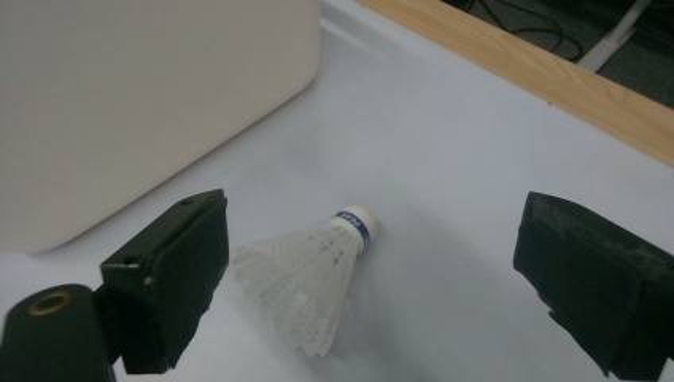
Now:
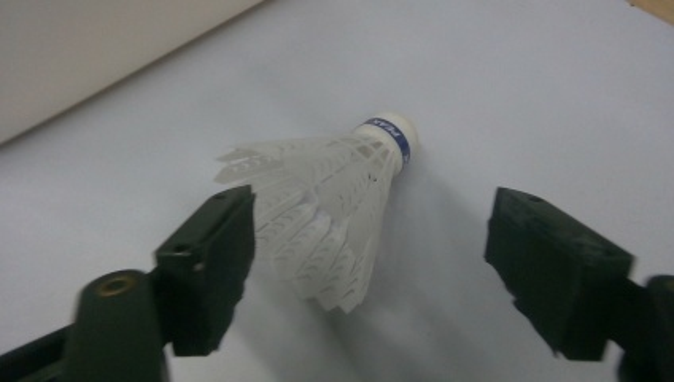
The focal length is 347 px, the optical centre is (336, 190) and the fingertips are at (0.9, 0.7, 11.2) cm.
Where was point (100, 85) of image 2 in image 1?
[145, 189]
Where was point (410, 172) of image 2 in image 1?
[375, 247]
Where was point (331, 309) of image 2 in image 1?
[312, 355]
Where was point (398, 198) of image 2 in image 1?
[364, 268]
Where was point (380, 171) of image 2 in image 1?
[345, 252]
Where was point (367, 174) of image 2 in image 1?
[336, 254]
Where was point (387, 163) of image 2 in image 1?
[350, 245]
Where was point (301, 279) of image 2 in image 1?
[292, 333]
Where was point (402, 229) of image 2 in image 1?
[369, 292]
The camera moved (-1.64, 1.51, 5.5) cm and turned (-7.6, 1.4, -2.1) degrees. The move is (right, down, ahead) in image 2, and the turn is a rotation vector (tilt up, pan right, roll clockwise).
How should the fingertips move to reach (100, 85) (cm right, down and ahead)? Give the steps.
In image 1: (145, 189)
Lens distortion: small
Without the rotation = (145, 189) rotated by (7.6, -1.4, 2.1) degrees = (133, 135)
Shift in y = 135 − 85 = 50 px
Pixels from centre = 135 − 190 = -55 px
Depth = (focal length × move down − pixels from centre × move ahead) ÷ shift = (347 × 1.51 − (-55) × 5.5) ÷ 50 = (523.97 − (-302.5)) ÷ 50 = 826.47 ÷ 50 = 16.5 cm
Right of the camera = (x − centre x) × depth ÷ focal length = (100 − 336) × 16.5 ÷ 347 = -11.2 cm
Down from the camera = (y − centre y) × depth ÷ focal length = (85 − 190) × 16.5 ÷ 347 = -5.0 cm
Offset = (right, down, depth) − fingertips = (-11.2, -5.0, 16.5) − (0.9, 0.7, 11.2) = (-12.1, -5.7, 5.3) cm
Between the fingers? no
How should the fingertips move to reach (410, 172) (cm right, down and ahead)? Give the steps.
In image 1: (375, 247)
Lens distortion: small
Without the rotation = (375, 247) rotated by (7.6, -1.4, 2.1) degrees = (365, 202)
Shift in x = 365 − 410 = -45 px
Pixels from centre = 365 − 336 = 29 px
Depth = (focal length × move right − pixels from centre × move ahead) ÷ shift = (347 × (-1.64) − 29 × 5.5) ÷ (-45) = (-569.08 − 159.5) ÷ (-45) = -728.58 ÷ (-45) = 16.2 cm
Right of the camera = (x − centre x) × depth ÷ focal length = (410 − 336) × 16.2 ÷ 347 = 3.5 cm
Down from the camera = (y − centre y) × depth ÷ focal length = (172 − 190) × 16.2 ÷ 347 = -0.8 cm
Offset = (right, down, depth) − fingertips = (3.5, -0.8, 16.2) − (0.9, 0.7, 11.2) = (2.6, -1.5, 5.0) cm
Between the fingers? no
